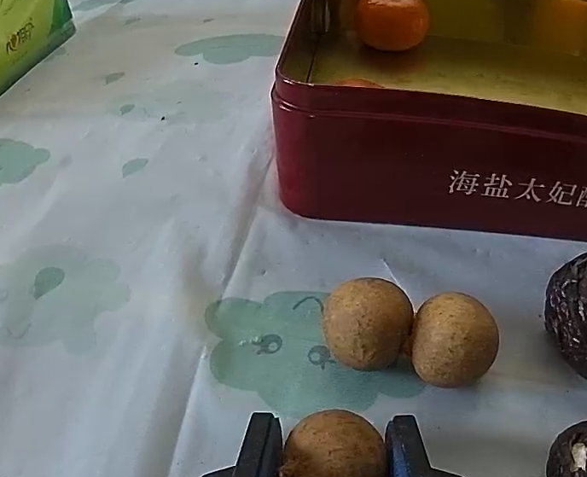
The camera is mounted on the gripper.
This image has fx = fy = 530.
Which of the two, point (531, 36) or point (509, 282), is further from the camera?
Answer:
Point (531, 36)
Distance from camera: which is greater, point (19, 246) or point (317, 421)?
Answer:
Point (19, 246)
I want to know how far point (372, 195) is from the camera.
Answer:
About 17.6 centimeters
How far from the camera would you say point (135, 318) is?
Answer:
About 15.7 centimeters
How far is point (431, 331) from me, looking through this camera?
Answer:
About 12.6 centimeters
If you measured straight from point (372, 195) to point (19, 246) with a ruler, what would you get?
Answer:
About 13.5 centimeters
